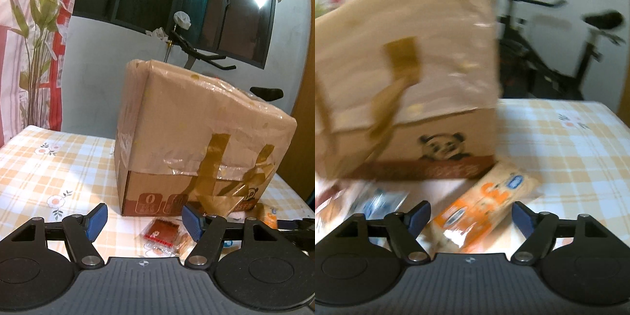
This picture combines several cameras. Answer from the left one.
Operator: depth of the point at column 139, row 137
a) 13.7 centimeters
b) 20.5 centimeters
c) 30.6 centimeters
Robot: b
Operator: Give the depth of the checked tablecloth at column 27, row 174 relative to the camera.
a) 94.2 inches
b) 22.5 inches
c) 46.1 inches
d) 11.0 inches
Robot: d
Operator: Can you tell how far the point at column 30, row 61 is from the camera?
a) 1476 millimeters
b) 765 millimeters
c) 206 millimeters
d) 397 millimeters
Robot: d
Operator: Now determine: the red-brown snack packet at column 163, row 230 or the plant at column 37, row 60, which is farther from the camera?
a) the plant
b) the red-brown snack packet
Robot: a
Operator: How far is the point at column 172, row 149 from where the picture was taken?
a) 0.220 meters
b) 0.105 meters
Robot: a
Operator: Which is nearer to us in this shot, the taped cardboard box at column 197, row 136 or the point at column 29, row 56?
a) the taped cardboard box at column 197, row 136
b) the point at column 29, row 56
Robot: a
